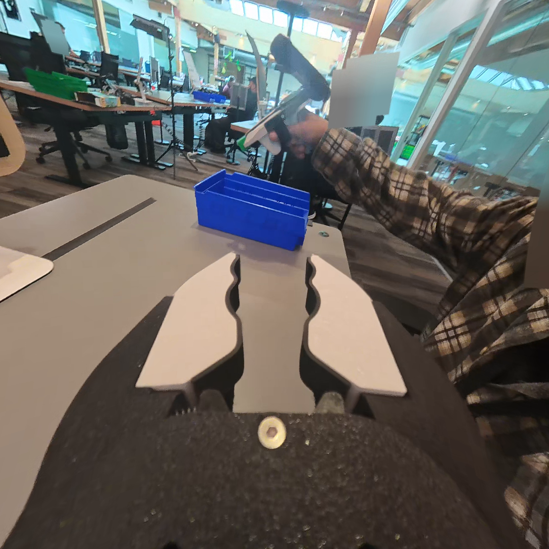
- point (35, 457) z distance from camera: 214 mm.
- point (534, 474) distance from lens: 219 mm.
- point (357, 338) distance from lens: 76 mm.
